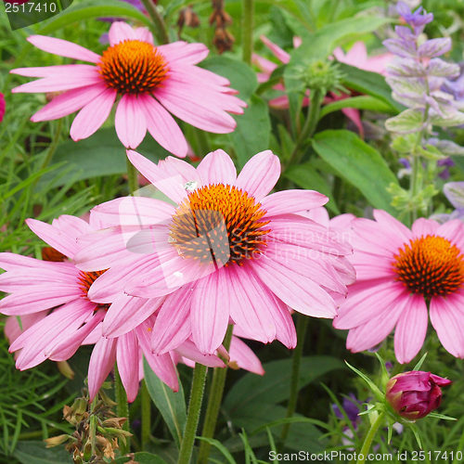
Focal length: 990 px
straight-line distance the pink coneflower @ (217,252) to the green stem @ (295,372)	15 centimetres
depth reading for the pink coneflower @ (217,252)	34 centimetres
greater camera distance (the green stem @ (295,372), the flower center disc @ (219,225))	the green stem
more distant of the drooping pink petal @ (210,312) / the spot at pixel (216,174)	the spot at pixel (216,174)
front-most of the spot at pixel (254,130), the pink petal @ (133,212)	the pink petal @ (133,212)
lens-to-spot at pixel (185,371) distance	50 centimetres
